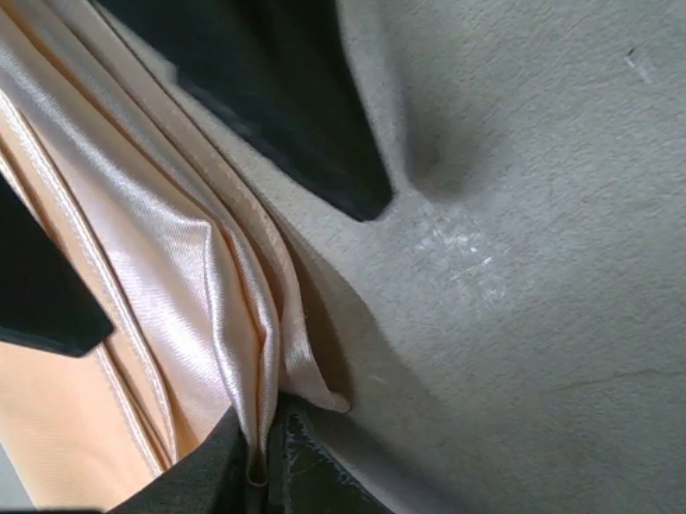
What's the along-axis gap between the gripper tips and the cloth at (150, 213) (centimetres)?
~4.2 cm

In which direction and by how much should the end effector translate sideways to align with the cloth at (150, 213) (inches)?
Left by 1.2 in

